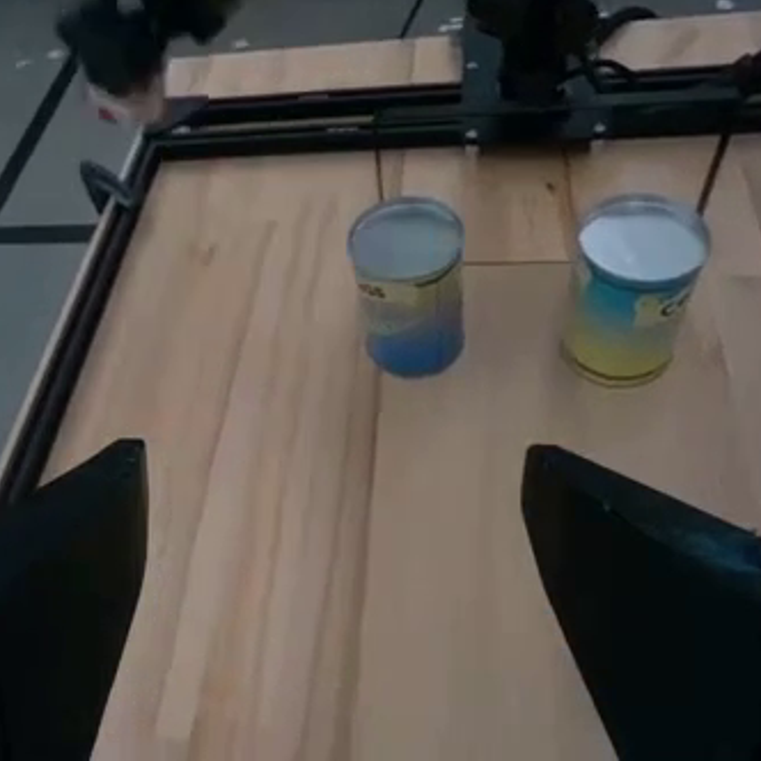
Looking at the picture, what's the actual width of the small can at x=640, y=234 (meters)?
Close to 0.060 m.
Check the length of the small can at x=640, y=234. I need it in meters.
Estimated 0.119 m.
Depth reading at the small can at x=640, y=234 (meters)?
That's 0.413 m.
